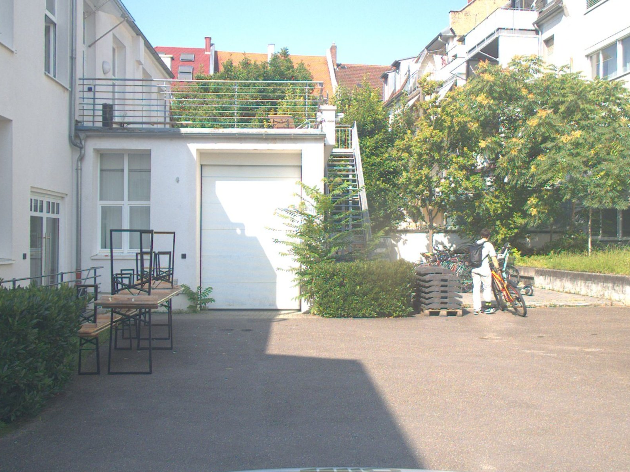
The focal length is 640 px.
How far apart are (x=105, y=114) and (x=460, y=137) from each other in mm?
11265

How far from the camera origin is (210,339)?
32.0 feet

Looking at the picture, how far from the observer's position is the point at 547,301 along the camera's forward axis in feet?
49.9

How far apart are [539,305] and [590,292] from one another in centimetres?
241

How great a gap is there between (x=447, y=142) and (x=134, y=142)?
12.7 meters

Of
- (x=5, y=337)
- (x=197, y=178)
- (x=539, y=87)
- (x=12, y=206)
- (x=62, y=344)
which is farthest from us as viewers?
(x=539, y=87)

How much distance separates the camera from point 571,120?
70.5 ft

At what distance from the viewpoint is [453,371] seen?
7.51 metres

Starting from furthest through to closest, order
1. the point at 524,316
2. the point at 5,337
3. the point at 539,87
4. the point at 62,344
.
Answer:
the point at 539,87 > the point at 524,316 > the point at 62,344 > the point at 5,337

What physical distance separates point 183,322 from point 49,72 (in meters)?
6.63

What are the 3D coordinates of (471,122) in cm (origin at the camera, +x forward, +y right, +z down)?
(2166, 532, -370)

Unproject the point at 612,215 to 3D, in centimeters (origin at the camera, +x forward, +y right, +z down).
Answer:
(2700, 1267, -84)

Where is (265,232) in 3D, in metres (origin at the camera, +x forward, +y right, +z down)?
(15.47, -1.21, -0.09)

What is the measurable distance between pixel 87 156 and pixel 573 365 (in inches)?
442

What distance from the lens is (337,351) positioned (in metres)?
8.91

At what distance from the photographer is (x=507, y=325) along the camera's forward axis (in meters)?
12.0

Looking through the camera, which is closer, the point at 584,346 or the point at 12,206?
the point at 584,346

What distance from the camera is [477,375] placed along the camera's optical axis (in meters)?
7.39

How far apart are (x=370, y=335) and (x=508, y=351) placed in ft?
7.58

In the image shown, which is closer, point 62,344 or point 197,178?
point 62,344

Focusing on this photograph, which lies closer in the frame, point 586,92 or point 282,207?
point 282,207

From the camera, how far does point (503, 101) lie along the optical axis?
869 inches

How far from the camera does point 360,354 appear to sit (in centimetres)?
858
